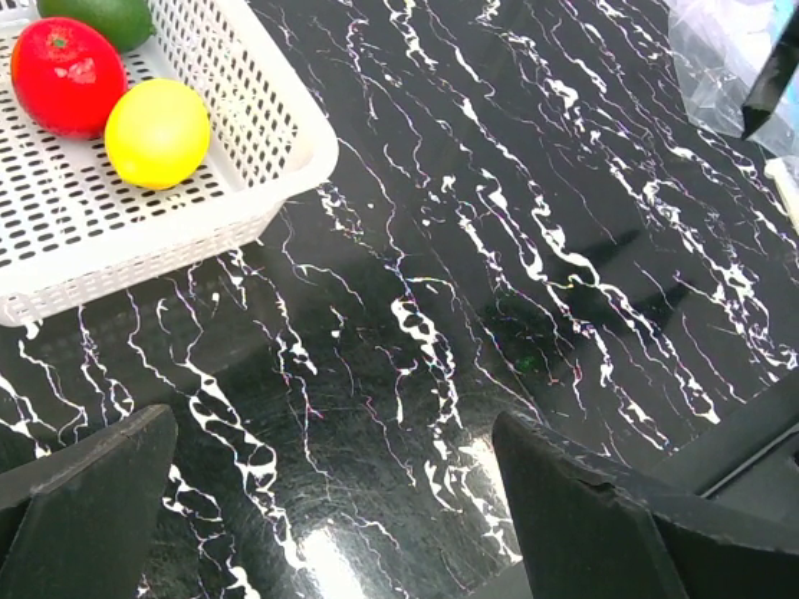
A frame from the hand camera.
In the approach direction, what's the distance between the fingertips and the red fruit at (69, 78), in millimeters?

305

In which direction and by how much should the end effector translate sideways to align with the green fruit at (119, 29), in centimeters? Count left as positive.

+17.4

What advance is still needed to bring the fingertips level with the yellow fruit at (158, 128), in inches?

10.8

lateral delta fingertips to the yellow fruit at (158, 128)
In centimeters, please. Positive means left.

+12.3

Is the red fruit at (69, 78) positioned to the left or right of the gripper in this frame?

left

